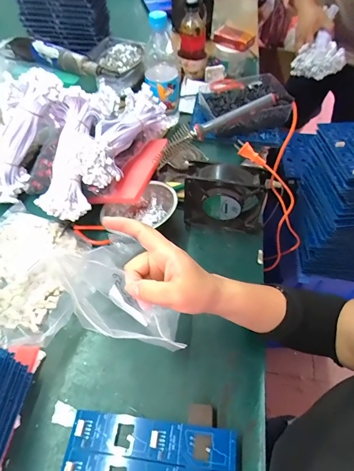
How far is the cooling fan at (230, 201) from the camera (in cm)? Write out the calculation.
Edges: (184, 198), (266, 197)
Real span ≈ 13.2 cm
Span in pixels = sqrt((266 - 184)^2 + (198 - 197)^2) = 82 px
Focal length ≈ 320 px
Depth = focal length * real span / span in pixels = 320 * 13.2 / 82 = 51.5 cm
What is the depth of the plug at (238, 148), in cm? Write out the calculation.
Edges: (233, 144), (267, 154)
Real span ≈ 7.0 cm
Span in pixels = sqrt((267 - 233)^2 + (154 - 144)^2) = 35 px
Depth = focal length * real span / span in pixels = 320 * 7.0 / 35 = 64.0 cm
